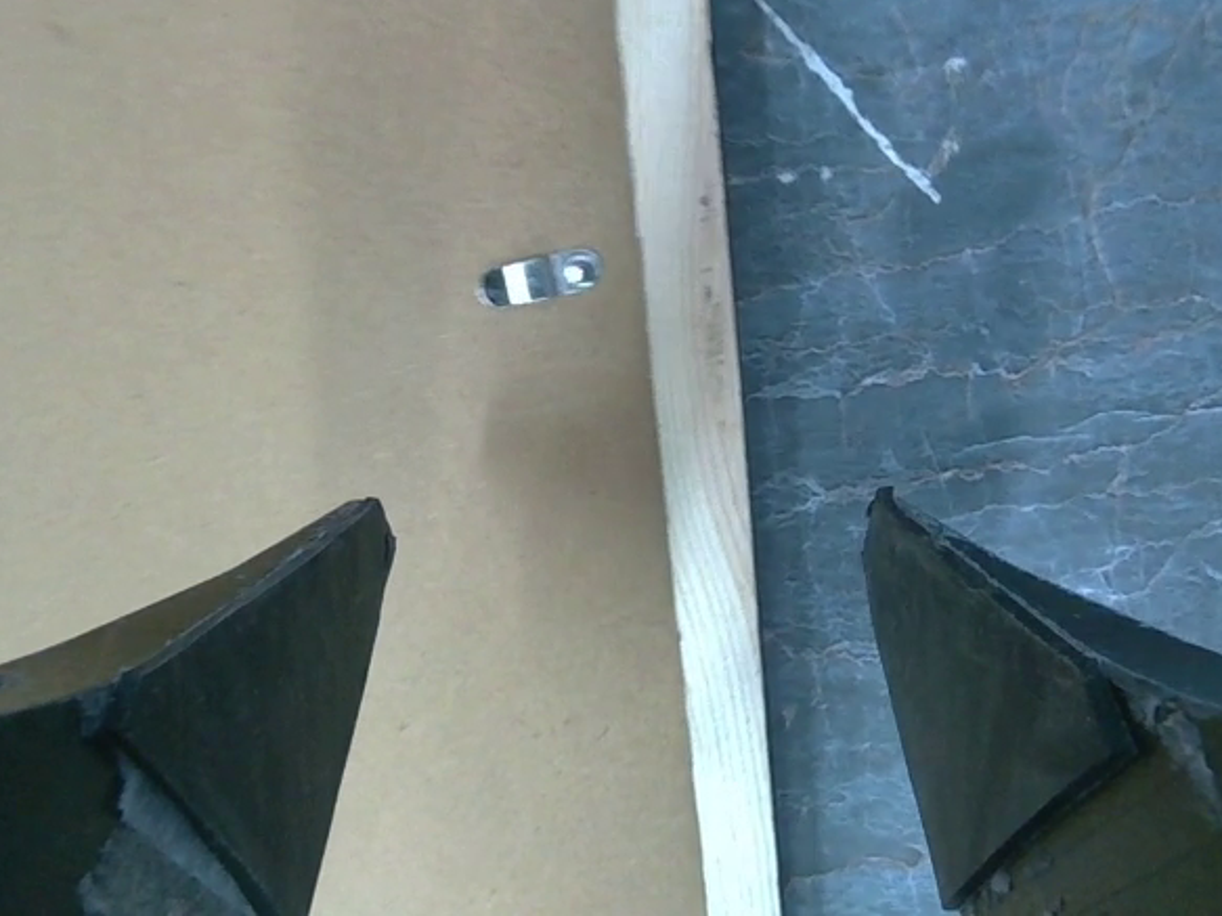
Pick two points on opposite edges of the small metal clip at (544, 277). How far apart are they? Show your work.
Actual size ≈ 2.5 cm
Edge pixels: (478, 292), (600, 265)
Size in pixels = √((600 − 478)² + (292 − 265)²) = 125 px
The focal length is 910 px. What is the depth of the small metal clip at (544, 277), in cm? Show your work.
Depth = focal length × actual size ÷ size in pixels = 910 × 2.5 ÷ 125 = 18.2 cm
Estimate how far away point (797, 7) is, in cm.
16.2
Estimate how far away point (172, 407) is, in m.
0.19
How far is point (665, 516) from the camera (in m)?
0.18
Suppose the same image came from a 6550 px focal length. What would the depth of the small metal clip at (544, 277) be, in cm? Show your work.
Depth = focal length × actual size ÷ size in pixels = 6550 × 2.5 ÷ 125 = 131.0 cm
